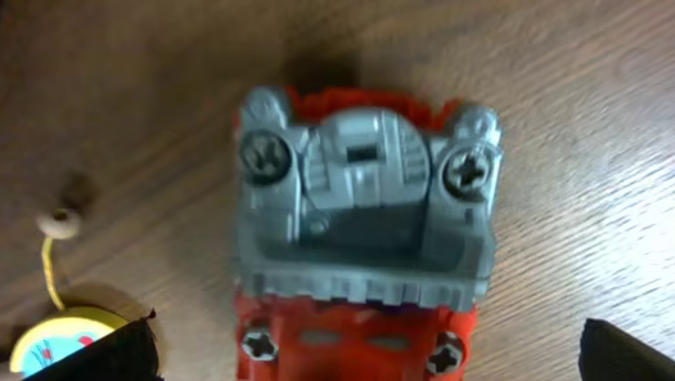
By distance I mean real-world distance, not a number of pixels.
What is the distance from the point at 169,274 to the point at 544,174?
139mm

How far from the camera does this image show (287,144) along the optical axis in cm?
8.2

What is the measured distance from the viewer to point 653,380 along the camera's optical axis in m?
0.069

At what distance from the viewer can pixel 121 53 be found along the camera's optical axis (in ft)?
0.450

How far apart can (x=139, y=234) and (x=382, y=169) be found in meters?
0.111

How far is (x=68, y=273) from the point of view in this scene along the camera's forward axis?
160 mm

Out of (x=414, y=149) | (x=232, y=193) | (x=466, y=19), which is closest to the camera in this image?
(x=414, y=149)

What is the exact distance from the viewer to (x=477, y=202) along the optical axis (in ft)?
0.273

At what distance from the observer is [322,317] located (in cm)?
8.5

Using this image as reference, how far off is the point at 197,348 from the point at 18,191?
0.282ft

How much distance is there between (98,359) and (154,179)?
0.267 ft

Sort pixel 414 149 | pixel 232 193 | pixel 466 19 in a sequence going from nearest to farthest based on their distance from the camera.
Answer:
pixel 414 149
pixel 466 19
pixel 232 193

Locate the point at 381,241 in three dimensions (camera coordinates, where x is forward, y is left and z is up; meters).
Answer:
(0.087, -0.009, -0.011)

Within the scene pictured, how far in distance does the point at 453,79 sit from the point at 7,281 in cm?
18.0

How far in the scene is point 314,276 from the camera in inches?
3.18

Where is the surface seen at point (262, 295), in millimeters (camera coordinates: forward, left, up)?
(83, 15, -21)

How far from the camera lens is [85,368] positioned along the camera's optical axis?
0.241 ft

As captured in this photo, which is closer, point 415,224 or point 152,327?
point 415,224

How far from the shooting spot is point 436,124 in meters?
0.095

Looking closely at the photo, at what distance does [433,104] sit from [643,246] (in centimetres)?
9.1

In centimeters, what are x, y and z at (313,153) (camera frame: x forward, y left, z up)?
(8.1, 0.5, 0.7)

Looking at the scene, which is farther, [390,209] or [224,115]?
[224,115]

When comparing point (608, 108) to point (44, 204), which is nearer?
point (608, 108)
